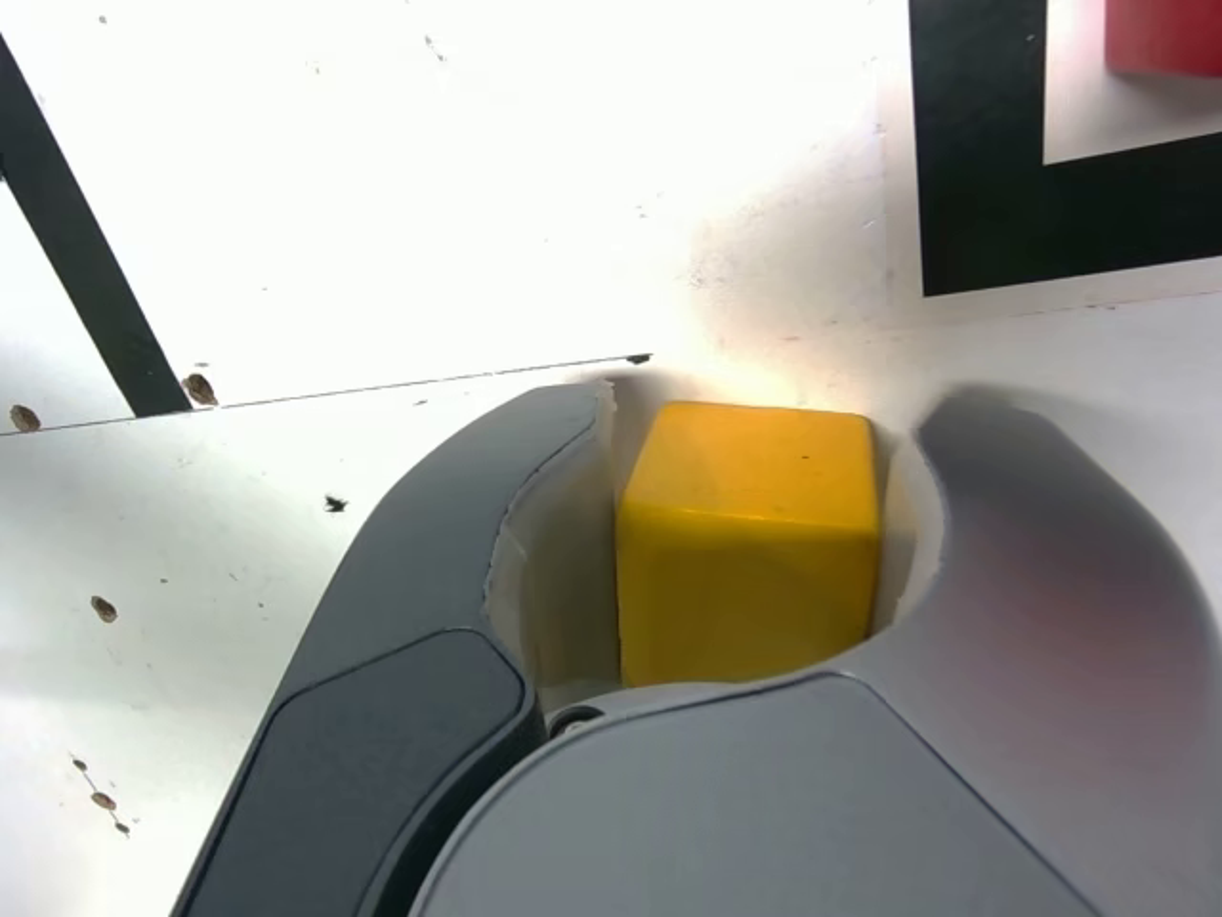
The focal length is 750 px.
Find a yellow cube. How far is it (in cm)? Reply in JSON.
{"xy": [749, 511], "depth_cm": 11.5}
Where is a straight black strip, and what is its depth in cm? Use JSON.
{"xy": [35, 170], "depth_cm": 16.5}
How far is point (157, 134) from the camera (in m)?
0.153
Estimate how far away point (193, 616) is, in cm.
22.5
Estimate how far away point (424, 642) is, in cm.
7.5
